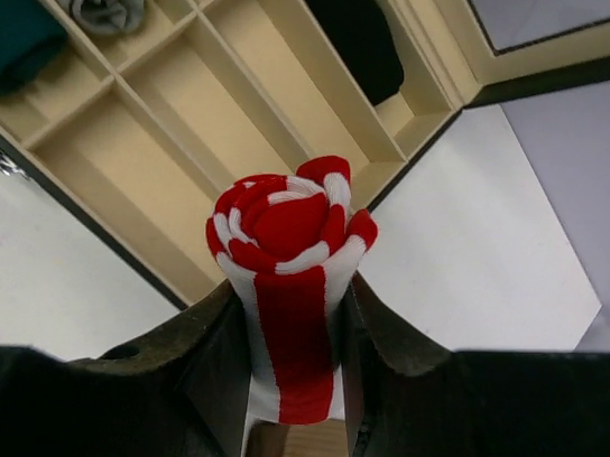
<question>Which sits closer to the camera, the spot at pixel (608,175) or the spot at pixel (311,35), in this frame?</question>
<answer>The spot at pixel (311,35)</answer>
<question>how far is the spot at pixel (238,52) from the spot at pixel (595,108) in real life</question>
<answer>287 millimeters</answer>
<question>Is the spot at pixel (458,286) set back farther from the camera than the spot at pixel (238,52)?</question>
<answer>Yes</answer>
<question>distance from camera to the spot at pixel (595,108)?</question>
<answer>348 millimeters</answer>
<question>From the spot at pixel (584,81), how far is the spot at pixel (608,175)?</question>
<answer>172 millimeters</answer>
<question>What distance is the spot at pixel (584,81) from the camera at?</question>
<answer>259 millimeters</answer>
